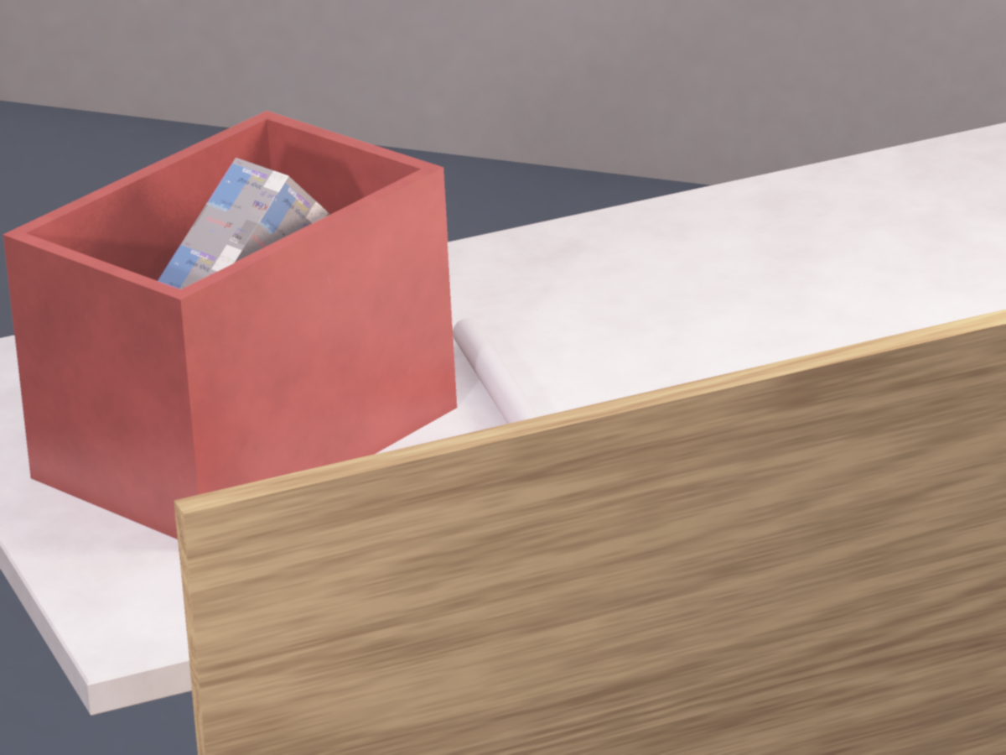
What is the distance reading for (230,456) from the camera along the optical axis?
326.1 cm

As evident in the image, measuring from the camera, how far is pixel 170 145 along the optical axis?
621.8cm

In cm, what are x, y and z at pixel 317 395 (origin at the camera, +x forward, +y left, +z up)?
(332.0, 14.9, -1.4)

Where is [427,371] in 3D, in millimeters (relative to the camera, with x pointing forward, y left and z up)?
(3419, 63, 5)

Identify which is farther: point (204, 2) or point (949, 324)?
point (204, 2)

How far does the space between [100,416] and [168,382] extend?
0.331ft

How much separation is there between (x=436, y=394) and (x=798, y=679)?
0.625m

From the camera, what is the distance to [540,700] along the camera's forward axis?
9.276 ft

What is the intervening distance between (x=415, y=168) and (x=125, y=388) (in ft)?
1.012

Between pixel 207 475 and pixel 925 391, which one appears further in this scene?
pixel 207 475

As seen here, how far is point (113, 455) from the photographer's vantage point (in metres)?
3.299

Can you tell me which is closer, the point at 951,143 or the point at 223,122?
the point at 951,143

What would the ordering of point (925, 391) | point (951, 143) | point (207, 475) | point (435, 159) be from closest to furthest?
point (925, 391) < point (207, 475) < point (951, 143) < point (435, 159)

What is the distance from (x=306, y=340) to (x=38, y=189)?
9.406 ft

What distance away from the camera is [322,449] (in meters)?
3.344

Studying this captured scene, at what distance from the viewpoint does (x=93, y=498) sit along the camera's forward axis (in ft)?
10.955

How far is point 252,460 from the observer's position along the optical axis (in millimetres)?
3282

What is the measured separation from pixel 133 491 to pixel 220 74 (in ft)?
9.793

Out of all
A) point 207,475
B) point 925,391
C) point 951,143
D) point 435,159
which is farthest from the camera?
point 435,159

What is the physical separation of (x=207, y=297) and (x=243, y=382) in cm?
9.2

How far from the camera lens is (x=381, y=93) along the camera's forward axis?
241.72 inches

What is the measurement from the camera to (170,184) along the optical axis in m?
3.400

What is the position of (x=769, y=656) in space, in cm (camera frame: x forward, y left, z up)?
(288.7, -18.5, -19.4)
